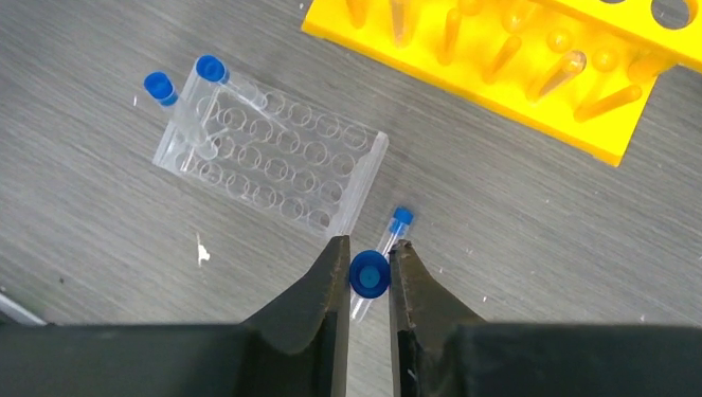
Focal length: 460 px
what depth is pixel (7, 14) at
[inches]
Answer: 14
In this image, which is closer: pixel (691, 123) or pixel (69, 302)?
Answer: pixel (691, 123)
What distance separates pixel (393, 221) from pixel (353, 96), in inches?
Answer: 4
